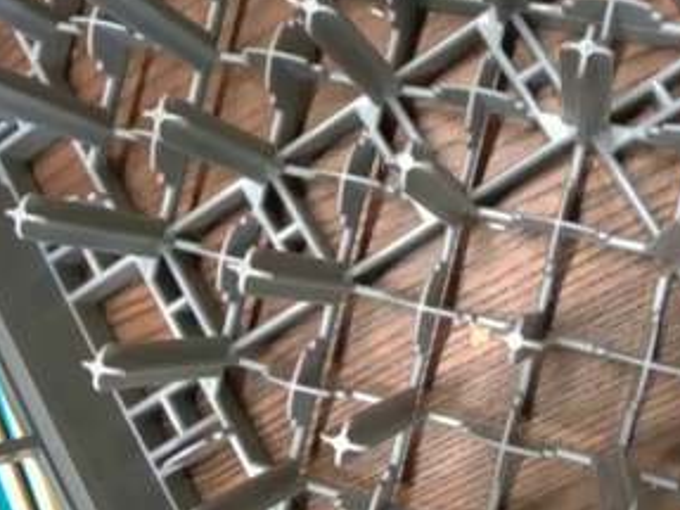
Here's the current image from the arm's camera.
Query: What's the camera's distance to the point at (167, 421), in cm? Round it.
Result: ~31 cm.
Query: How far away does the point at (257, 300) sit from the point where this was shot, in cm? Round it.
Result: ~30 cm.
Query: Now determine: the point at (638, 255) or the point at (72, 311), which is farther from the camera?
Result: The point at (72, 311).
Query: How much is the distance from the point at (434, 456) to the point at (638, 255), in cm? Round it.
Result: ~10 cm.
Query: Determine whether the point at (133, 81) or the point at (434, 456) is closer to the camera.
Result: The point at (434, 456).
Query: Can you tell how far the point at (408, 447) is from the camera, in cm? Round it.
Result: ~28 cm.
